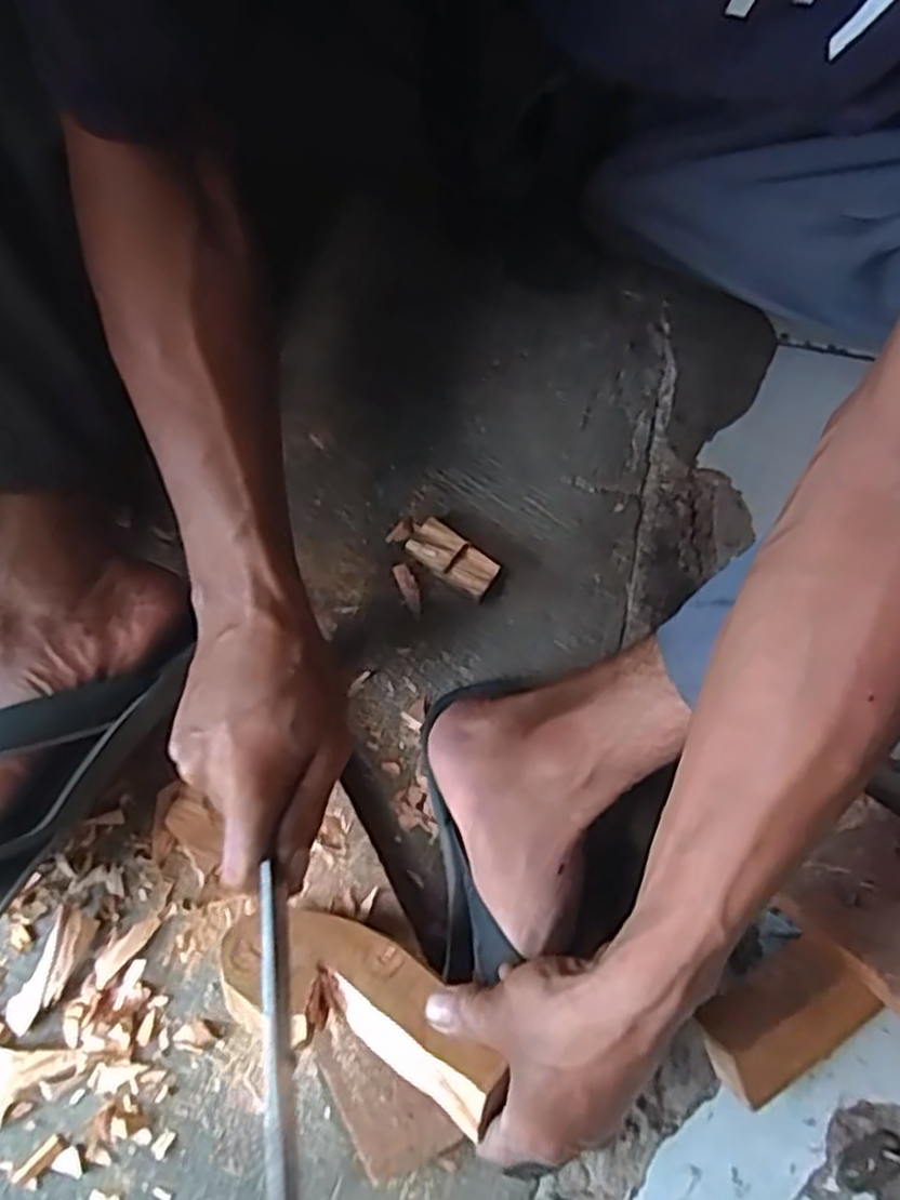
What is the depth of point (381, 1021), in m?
0.404
